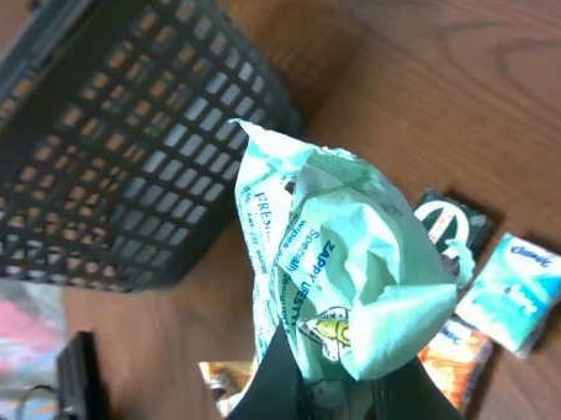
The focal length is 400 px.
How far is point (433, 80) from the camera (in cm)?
44.4
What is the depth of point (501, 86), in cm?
39.1
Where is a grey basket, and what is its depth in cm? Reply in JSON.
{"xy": [86, 169], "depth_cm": 38.7}
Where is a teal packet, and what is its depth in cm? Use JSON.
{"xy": [528, 277], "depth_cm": 27.6}
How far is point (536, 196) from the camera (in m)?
0.33
